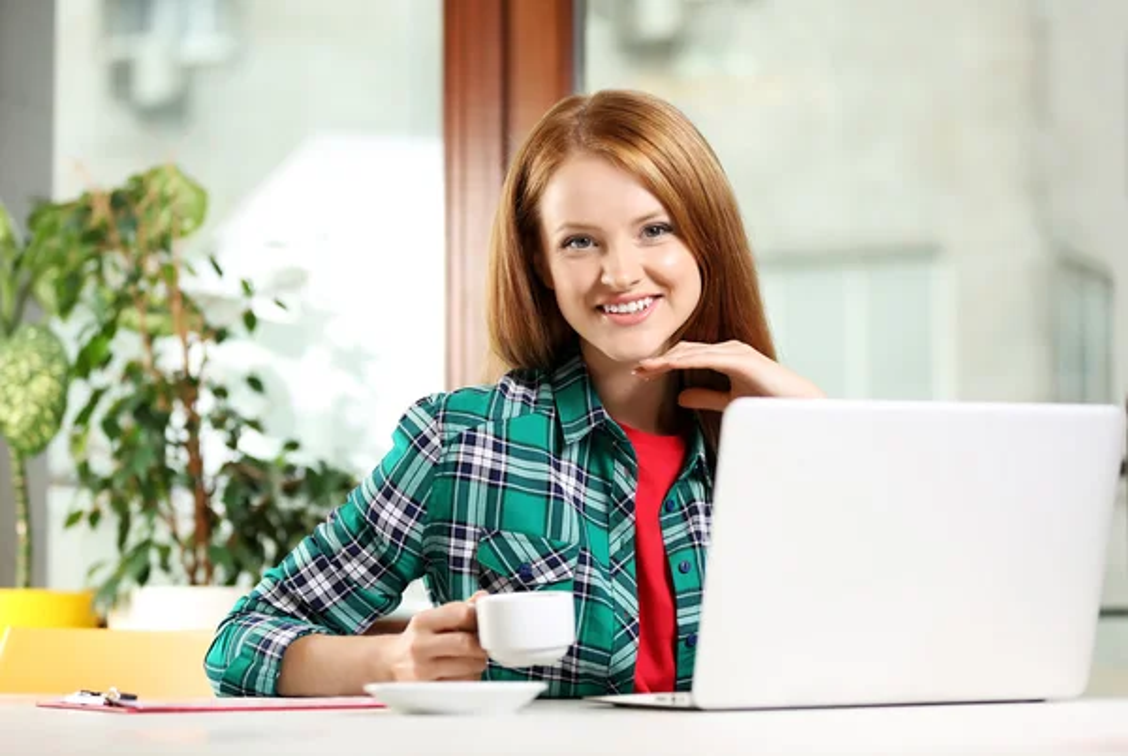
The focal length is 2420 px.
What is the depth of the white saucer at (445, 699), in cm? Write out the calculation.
Endpoints: (366, 690), (544, 690)
Physical size ~ 11.5 cm
Size in the image = 544 - 366 = 178 px
Distance from the camera = focal length * physical size / size in the image = 2420 * 11.5 / 178 = 156.3 cm
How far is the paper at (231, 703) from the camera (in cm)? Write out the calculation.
Endpoints: (39, 701), (382, 708)
Physical size ~ 24.2 cm
Size in the image = sqrt((382 - 39)**2 + (708 - 701)**2) = 343 px
Distance from the camera = focal length * physical size / size in the image = 2420 * 24.2 / 343 = 170.7 cm
